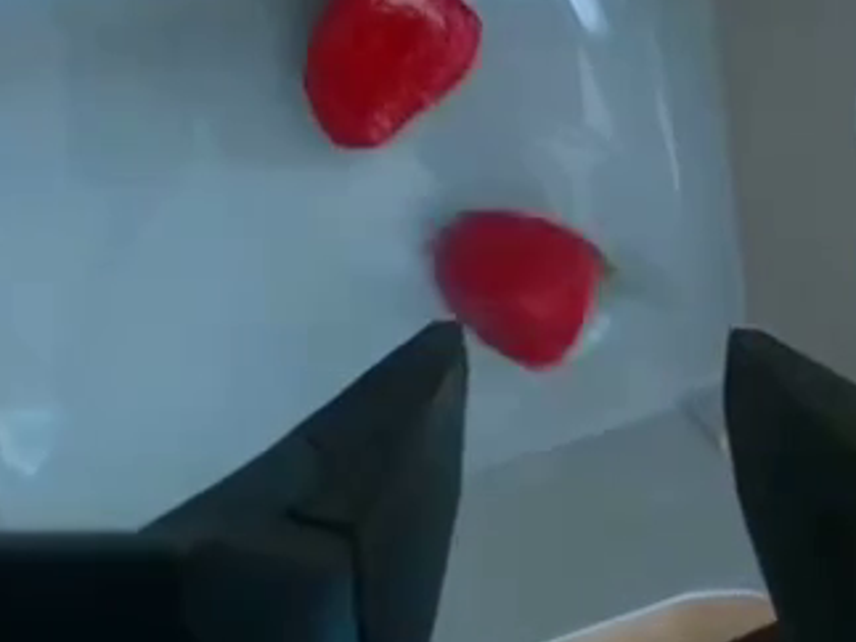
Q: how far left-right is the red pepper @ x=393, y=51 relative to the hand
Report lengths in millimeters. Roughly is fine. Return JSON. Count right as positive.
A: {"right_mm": -36}
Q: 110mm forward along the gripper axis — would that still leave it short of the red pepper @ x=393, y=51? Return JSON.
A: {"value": false}
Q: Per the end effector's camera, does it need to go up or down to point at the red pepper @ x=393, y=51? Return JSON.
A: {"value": "up"}
